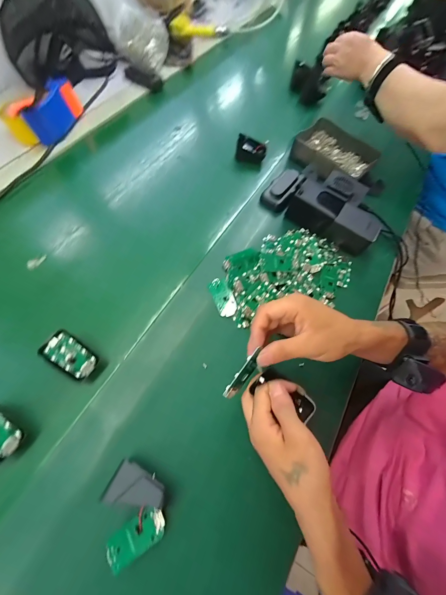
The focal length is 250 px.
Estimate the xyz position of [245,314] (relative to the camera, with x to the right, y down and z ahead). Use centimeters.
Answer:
(3.5, 2.6, 37.6)

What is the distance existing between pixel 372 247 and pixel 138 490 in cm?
51.7

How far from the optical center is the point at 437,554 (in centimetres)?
24.3

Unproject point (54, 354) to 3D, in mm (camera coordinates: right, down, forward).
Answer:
(-219, 73, 322)

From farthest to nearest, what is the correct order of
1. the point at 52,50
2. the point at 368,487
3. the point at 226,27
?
the point at 226,27 > the point at 52,50 > the point at 368,487

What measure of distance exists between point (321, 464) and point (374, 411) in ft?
0.877

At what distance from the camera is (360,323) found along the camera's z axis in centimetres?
28.1

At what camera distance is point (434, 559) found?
0.245m

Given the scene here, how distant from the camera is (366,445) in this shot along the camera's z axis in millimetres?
402

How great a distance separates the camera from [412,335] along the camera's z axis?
29.8 cm

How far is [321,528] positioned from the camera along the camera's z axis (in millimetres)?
212

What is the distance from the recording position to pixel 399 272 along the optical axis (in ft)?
1.722

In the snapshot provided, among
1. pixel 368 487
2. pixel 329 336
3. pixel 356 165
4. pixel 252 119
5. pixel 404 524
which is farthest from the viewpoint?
pixel 252 119

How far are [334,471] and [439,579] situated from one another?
0.190m

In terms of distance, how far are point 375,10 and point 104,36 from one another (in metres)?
1.068

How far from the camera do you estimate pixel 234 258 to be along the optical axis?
0.417 metres

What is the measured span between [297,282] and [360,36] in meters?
0.553

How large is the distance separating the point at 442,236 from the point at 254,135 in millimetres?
1281

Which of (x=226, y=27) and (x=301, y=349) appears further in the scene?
(x=226, y=27)

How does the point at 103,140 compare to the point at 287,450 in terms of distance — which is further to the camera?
the point at 103,140

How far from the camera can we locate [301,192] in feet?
1.422

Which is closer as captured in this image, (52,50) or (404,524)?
(404,524)

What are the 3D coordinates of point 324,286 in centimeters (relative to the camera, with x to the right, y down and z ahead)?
(17.1, -1.8, 41.7)
